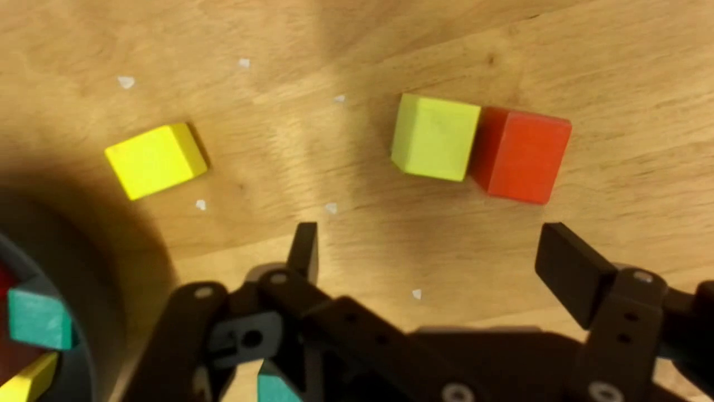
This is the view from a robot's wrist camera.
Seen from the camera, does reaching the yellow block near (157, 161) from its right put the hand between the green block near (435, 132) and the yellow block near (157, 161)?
Yes.
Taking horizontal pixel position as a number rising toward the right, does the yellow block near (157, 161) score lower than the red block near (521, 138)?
Yes.
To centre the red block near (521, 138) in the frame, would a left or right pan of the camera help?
Right.
